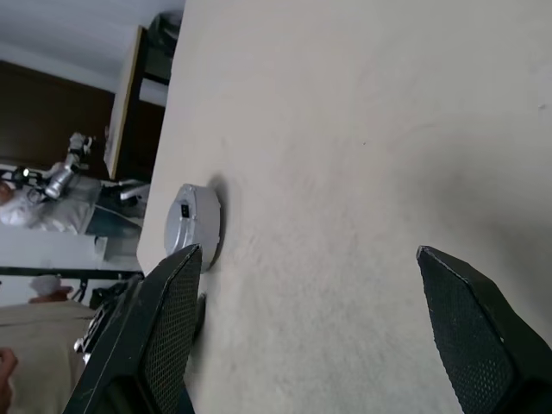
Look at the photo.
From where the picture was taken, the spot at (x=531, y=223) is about 105 mm away.
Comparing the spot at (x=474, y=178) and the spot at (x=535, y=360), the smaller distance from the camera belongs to the spot at (x=535, y=360).
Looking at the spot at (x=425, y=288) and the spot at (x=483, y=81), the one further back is the spot at (x=483, y=81).
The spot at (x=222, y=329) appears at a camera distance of 288 mm.
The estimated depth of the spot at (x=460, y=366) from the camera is 78 mm.
